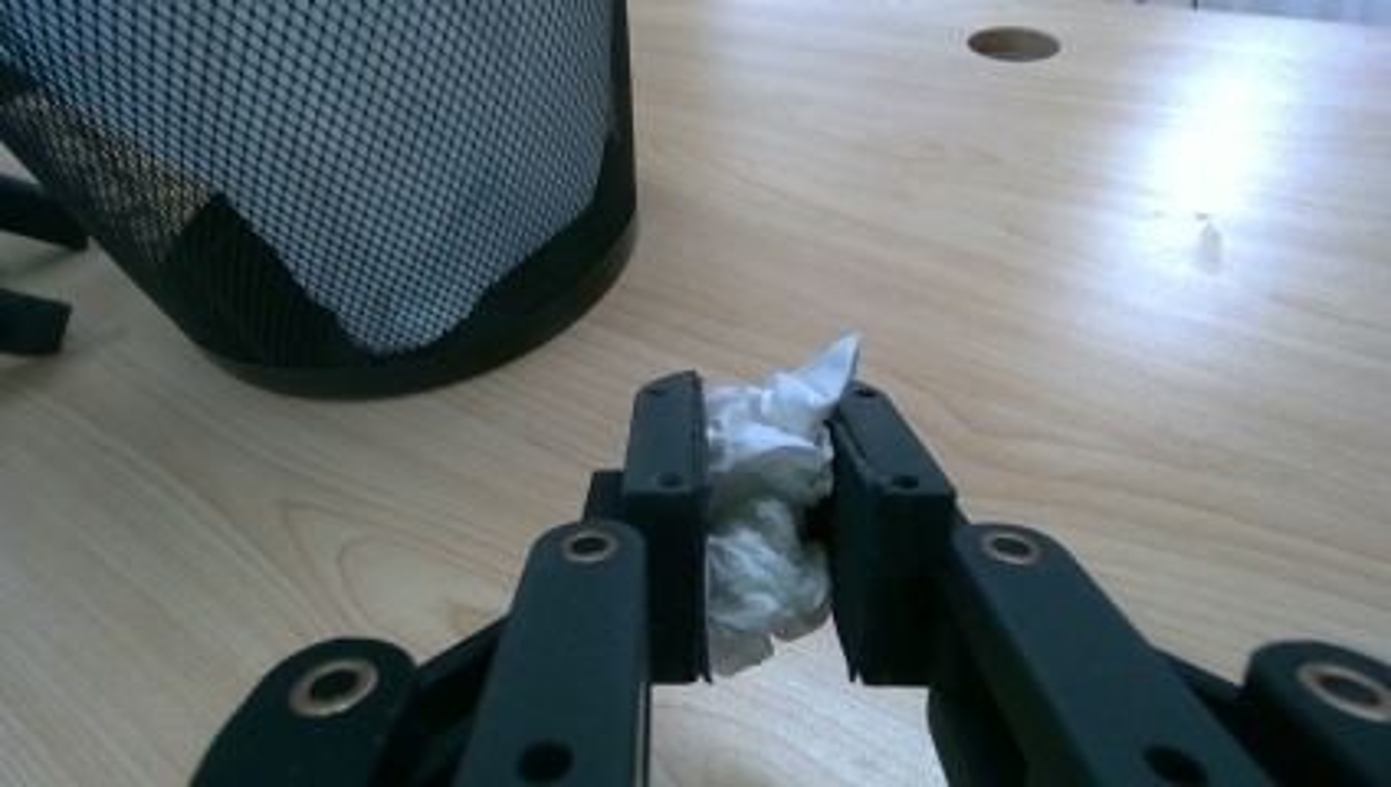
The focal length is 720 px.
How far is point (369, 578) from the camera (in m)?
0.197
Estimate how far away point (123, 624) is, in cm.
19.3
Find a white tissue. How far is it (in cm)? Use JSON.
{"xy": [766, 421], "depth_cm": 9.9}
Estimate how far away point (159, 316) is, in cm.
28.6
